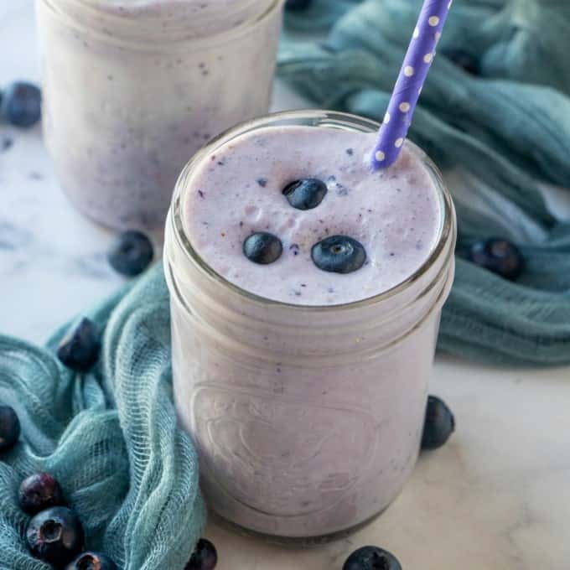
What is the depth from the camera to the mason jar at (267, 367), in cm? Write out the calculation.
Edges: (310, 110), (310, 536)
True size across the line of sight ~ 12.4 cm
Apparent size = 536 - 110 = 426 px
Focal length ~ 1610 px
Distance = focal length * true size / apparent size = 1610 * 12.4 / 426 = 46.9 cm
